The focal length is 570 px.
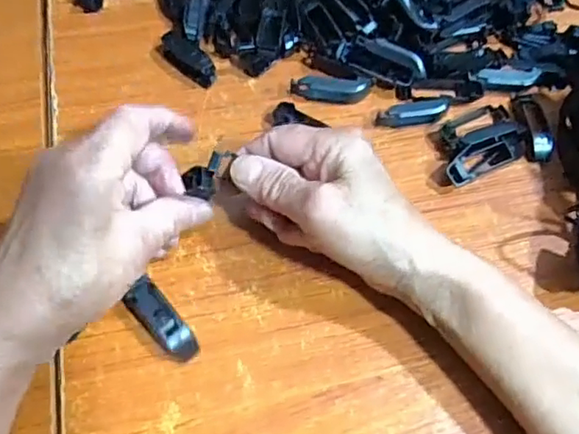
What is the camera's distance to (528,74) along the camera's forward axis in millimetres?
408

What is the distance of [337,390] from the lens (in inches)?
12.45

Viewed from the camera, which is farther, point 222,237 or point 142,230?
point 222,237

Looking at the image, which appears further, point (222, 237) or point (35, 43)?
point (35, 43)

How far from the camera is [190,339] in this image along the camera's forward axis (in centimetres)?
32.0

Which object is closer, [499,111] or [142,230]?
[142,230]

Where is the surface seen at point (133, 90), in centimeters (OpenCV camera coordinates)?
(-11.1, -9.0, 40.9)

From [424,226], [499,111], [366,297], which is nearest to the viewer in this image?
[424,226]

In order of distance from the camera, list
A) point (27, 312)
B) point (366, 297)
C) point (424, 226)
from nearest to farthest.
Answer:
point (27, 312), point (424, 226), point (366, 297)

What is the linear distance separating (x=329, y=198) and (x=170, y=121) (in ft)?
0.32

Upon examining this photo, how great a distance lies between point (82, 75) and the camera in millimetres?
414

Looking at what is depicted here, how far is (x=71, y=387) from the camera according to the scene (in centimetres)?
31.2

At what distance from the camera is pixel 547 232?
36.4cm

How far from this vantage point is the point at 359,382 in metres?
0.32

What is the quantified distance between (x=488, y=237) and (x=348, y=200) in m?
0.13

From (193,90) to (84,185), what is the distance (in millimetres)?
163

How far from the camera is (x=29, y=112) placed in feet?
1.29

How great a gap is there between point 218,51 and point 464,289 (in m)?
0.25

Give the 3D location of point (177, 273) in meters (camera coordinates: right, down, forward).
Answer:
(-0.067, 0.033, 0.344)

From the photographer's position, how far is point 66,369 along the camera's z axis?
31.5 centimetres

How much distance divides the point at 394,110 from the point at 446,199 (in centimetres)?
7.0

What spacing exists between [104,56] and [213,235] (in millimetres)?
171

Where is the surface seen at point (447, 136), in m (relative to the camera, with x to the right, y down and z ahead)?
(0.109, -0.056, 0.389)
